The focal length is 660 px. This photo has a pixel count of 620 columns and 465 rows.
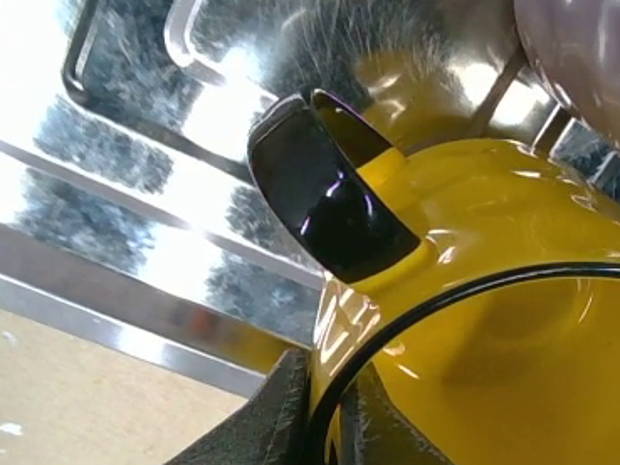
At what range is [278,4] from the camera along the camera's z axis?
174mm

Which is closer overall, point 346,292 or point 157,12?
point 346,292

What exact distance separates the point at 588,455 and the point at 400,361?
0.054 meters

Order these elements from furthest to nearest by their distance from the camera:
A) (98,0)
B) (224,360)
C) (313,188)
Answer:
(224,360)
(98,0)
(313,188)

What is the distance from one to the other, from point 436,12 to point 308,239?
0.316 feet

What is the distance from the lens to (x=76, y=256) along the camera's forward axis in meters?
0.203

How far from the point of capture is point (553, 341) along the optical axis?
17.8 cm

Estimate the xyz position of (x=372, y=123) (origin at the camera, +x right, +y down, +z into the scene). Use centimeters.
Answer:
(1.8, -3.1, 18.7)

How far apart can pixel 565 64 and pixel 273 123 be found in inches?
2.61

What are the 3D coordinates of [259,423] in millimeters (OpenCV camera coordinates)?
(-7, 29, 97)

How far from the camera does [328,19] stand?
176 mm

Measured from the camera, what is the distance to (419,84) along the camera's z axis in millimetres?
183

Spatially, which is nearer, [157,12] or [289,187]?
[289,187]

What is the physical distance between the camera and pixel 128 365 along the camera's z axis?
0.221 meters

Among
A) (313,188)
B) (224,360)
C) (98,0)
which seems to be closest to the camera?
(313,188)

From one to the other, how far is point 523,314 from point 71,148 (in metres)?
0.136

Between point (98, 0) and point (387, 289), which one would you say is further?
point (98, 0)

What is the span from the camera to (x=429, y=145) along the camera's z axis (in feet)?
0.622

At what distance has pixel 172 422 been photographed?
231 mm

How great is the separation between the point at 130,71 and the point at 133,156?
0.078 feet

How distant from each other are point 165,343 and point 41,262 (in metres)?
0.043

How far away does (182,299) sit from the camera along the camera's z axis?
0.687 feet

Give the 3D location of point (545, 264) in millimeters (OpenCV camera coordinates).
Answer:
(37, 5, 100)
